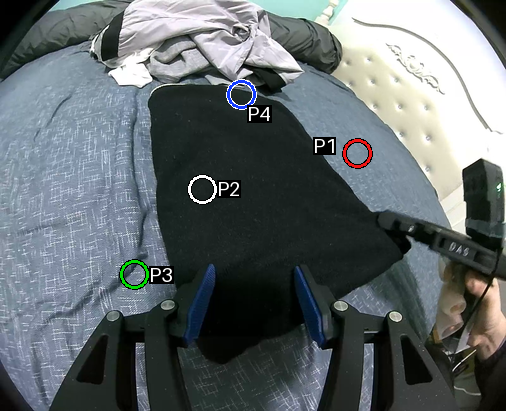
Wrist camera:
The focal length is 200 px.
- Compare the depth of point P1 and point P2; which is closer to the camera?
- point P2
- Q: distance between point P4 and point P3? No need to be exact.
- About 9 in, straight-line.
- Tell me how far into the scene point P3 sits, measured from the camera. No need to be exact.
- Roughly 5 in.
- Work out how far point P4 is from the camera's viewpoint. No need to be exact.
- Looks like 9 in.
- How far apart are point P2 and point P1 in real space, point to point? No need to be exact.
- About 16 in.
